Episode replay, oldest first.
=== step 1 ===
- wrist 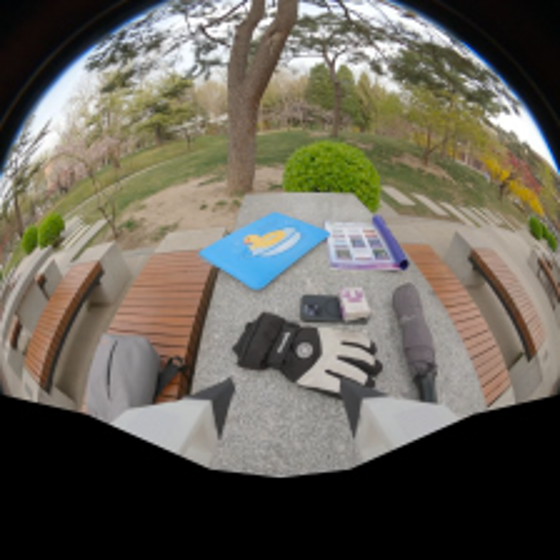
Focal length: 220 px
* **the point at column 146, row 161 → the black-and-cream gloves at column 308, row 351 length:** 5.9 m
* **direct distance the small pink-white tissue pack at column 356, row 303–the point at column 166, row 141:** 5.8 m
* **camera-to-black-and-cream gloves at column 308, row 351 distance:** 0.4 m
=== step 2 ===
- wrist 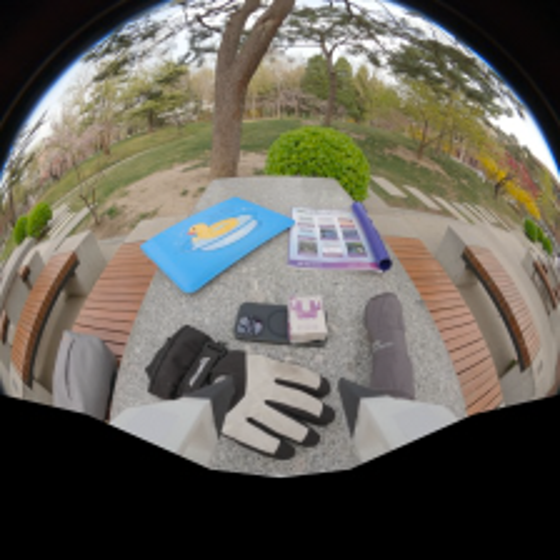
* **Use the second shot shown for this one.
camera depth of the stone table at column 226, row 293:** 0.4 m
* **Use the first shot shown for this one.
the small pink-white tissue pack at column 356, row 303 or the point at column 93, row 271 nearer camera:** the small pink-white tissue pack at column 356, row 303
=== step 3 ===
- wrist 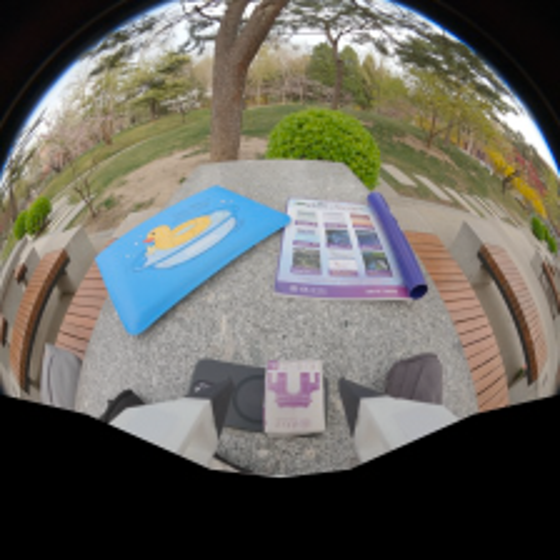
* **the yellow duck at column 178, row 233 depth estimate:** 0.4 m
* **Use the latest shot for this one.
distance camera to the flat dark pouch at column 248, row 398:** 0.2 m
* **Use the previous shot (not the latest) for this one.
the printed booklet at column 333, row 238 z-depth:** 0.5 m
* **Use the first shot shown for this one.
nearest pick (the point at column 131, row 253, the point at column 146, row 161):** the point at column 131, row 253
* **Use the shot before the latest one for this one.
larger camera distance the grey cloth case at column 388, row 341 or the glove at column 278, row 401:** the grey cloth case
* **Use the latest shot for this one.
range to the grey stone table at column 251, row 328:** 0.3 m
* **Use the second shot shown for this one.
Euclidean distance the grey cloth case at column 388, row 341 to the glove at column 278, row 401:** 0.2 m
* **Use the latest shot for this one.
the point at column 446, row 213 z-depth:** 2.2 m
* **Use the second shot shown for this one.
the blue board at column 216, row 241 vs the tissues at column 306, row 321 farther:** the blue board
